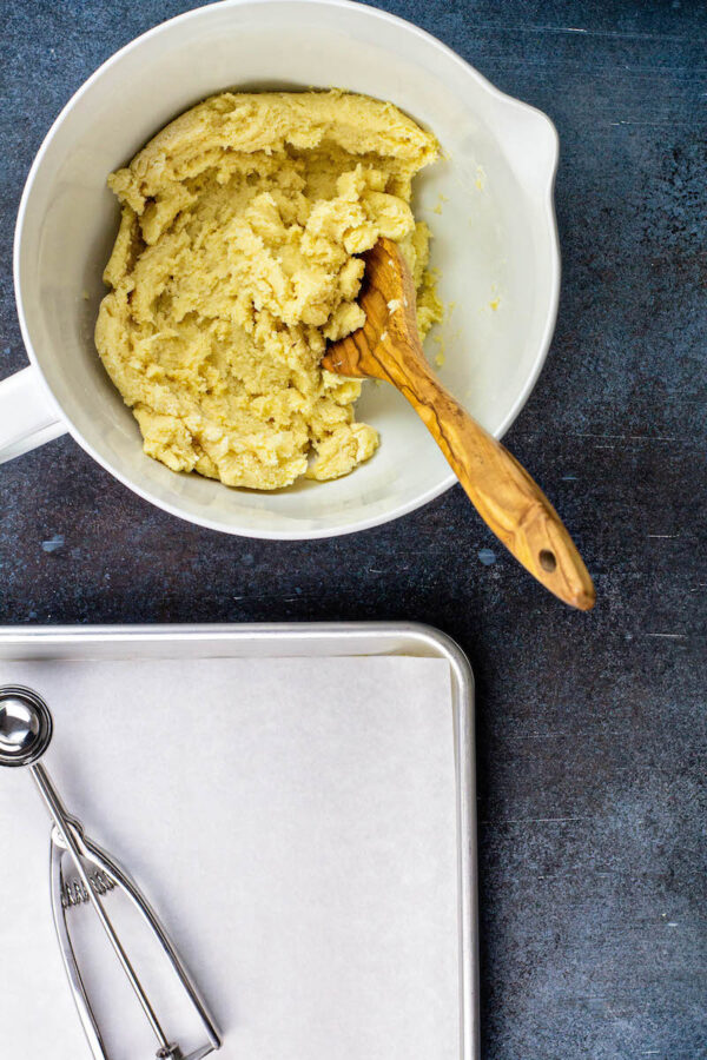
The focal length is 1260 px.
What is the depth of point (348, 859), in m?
0.73
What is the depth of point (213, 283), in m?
0.65
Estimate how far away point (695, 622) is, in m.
0.75
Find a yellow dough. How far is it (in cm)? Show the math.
Location: (255, 279)
Edge pixels: (202, 474), (311, 92)
Apparent size = sqrt((311 - 202)**2 + (474 - 92)**2) = 397 px
Real size ~ 20.5 cm
Depth = focal length * real size / apparent size = 1260 * 20.5 / 397 = 65.1 cm
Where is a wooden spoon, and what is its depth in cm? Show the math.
Location: (460, 429)
Edge pixels: (368, 256), (587, 609)
Apparent size = sqrt((587 - 368)**2 + (609 - 256)**2) = 415 px
Real size ~ 18.8 cm
Depth = focal length * real size / apparent size = 1260 * 18.8 / 415 = 57.1 cm
